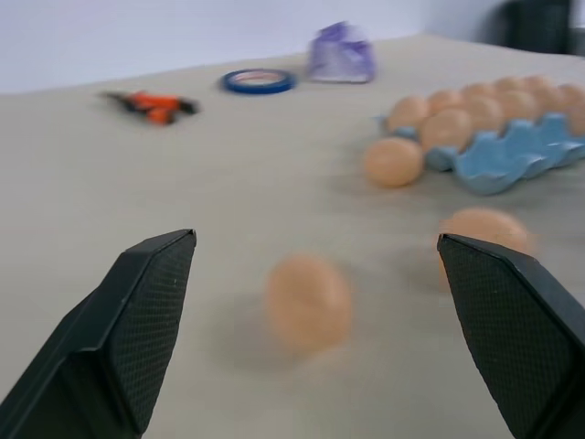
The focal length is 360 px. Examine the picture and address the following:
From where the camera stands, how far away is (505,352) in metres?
0.072

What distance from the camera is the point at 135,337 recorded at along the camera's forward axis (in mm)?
65

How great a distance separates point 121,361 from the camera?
61 millimetres

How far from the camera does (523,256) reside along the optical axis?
0.076 m

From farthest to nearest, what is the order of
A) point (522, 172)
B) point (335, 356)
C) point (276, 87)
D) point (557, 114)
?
point (276, 87) > point (557, 114) > point (522, 172) > point (335, 356)

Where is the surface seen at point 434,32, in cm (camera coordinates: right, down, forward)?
(34.6, -45.9, 86.3)

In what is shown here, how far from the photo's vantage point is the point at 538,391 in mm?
63

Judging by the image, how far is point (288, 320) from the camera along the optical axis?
0.166 metres

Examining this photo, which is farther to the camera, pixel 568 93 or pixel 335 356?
pixel 568 93

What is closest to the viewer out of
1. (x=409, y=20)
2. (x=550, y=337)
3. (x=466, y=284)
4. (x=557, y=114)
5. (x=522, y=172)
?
(x=550, y=337)

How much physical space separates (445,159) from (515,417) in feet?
0.857

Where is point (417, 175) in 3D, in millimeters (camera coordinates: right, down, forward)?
(102, -38, 292)

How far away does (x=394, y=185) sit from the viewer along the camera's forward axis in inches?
11.56

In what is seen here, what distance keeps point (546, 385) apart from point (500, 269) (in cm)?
2.2

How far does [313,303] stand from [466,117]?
9.25 inches

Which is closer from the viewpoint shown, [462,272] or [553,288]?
[553,288]

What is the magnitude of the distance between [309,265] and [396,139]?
6.37 inches

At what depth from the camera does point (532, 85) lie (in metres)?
0.379

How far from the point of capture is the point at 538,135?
0.329 meters

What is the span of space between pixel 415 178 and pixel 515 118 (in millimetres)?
127

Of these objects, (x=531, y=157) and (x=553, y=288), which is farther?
(x=531, y=157)

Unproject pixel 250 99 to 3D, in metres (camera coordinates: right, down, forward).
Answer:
(-0.057, -0.171, 0.502)

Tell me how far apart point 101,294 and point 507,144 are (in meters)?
0.348
